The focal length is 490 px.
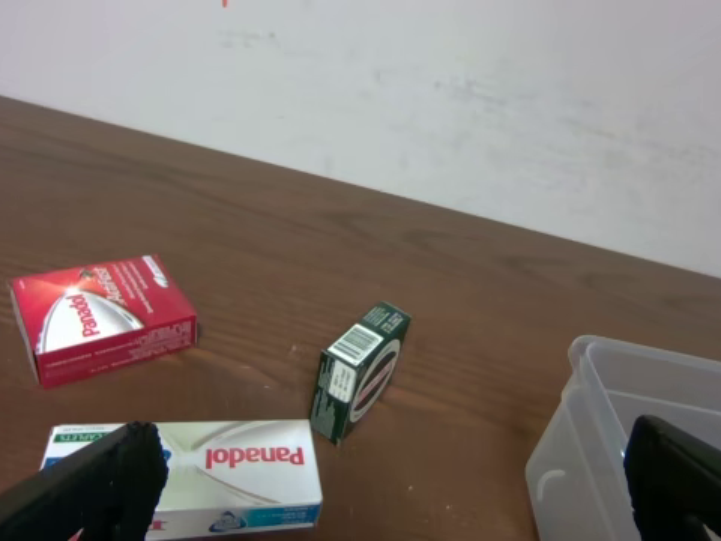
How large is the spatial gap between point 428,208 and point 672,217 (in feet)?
1.006

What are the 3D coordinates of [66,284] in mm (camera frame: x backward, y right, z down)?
(-309, -181, 9)

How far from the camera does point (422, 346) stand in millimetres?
383

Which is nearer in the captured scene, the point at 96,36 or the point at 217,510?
the point at 217,510

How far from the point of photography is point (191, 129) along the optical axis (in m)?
0.595

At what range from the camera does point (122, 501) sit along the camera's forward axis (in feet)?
0.276

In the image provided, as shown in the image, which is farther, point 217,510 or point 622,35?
point 622,35

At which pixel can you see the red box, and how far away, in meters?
(102,314), 0.297 meters

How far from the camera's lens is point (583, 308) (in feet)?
1.589

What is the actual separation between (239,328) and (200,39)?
1.174 ft

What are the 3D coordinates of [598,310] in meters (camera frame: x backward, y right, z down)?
(-0.488, 0.245, 0.041)

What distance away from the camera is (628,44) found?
497 mm

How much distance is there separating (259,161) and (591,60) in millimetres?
395

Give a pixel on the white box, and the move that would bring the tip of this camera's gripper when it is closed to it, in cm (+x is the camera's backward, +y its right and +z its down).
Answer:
(238,466), offset (-14.0, -6.2, 6.0)

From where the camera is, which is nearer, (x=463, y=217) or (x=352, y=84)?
(x=352, y=84)

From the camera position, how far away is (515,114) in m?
0.546

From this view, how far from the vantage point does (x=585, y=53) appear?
50.5cm

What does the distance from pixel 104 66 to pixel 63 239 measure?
0.274 m

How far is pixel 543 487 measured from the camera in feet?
0.872
